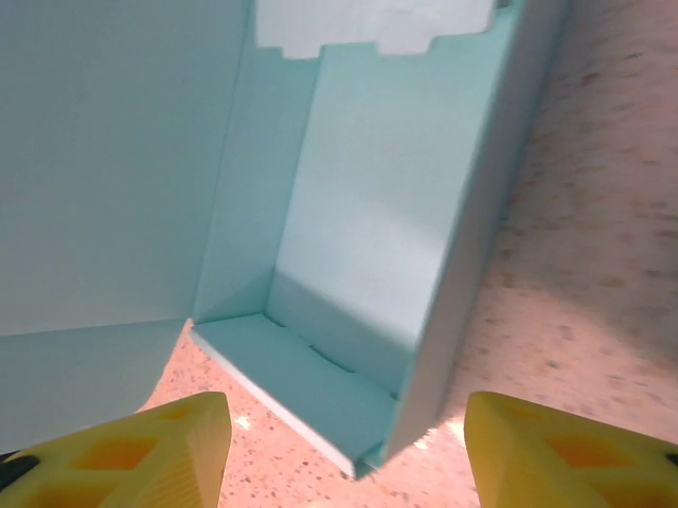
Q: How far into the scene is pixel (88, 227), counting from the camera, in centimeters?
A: roughly 13.3 centimeters
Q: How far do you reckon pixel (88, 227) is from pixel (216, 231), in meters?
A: roughly 0.049 meters
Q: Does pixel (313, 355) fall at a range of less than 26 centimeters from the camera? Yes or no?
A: yes
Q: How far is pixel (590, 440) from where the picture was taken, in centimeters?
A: roughly 7.0 centimeters
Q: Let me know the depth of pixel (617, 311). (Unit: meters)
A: roughly 0.113 meters
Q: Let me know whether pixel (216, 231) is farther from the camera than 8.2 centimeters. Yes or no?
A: yes
